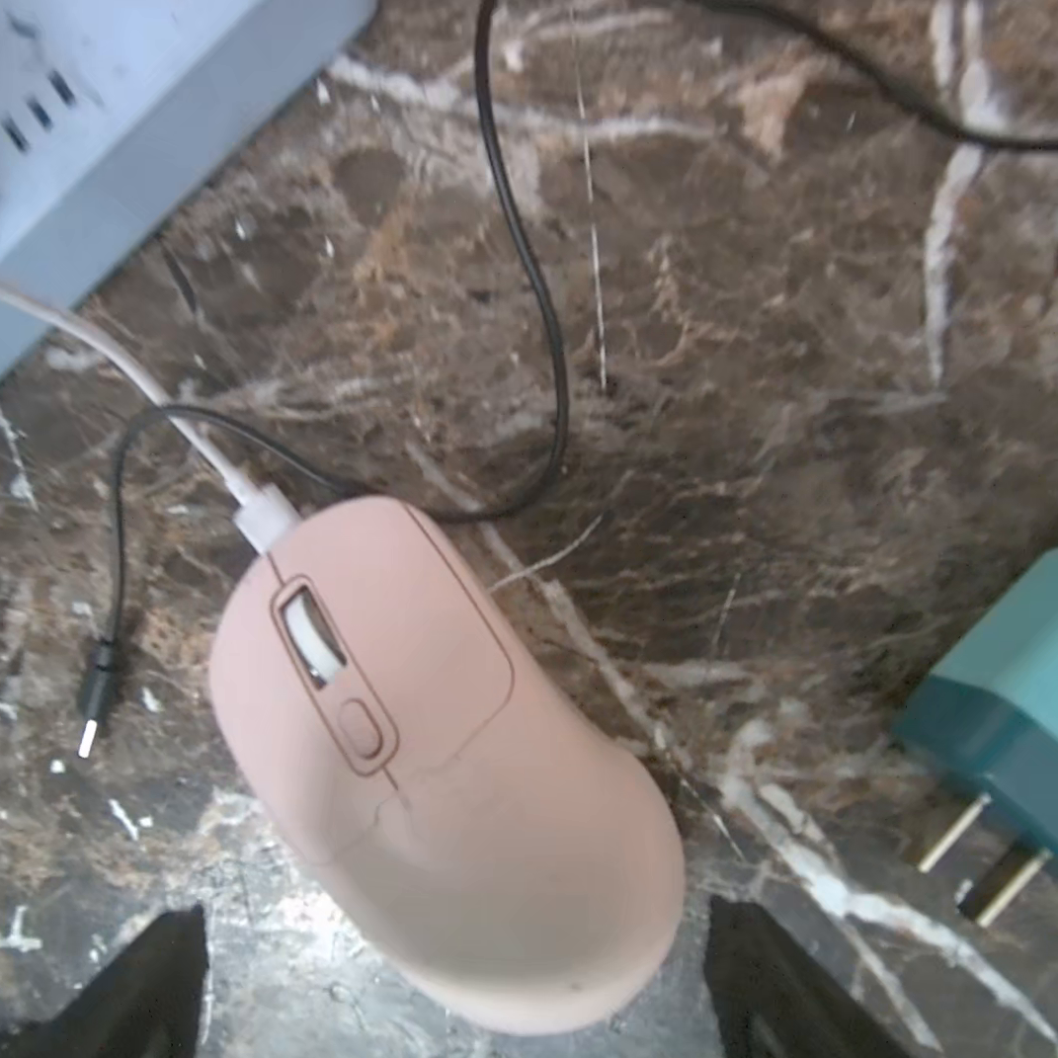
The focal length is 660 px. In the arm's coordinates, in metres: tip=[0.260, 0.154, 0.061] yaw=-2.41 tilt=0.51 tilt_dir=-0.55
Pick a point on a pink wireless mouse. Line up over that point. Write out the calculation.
Pink wireless mouse: at (436, 766)
Going straight down, the gripper lands at: (475, 897)
Gap right in the image ≈ -0.007 m
Gap up in the image ≈ 0.019 m
Image right, in the arm's axes = (cos(yaw), sin(yaw)) = (cos(-2.41), sin(-2.41)) = (-0.744, -0.668)
Image up, in the arm's axes = (-sin(yaw), cos(yaw)) = (0.668, -0.744)
Move = gap right × image right + gap up × image up = -0.007 × (-0.744, -0.668) + 0.019 × (0.668, -0.744) = (0.018, -0.009) m
New position = tip + move = (0.260, 0.154) + (0.018, -0.009) = (0.278, 0.145) m
Length of the move = √(0.018² + (-0.009)²) = 0.02012 m
Lined up already (within 0.02 m)? 0.02012 ≥ 0.02, so no
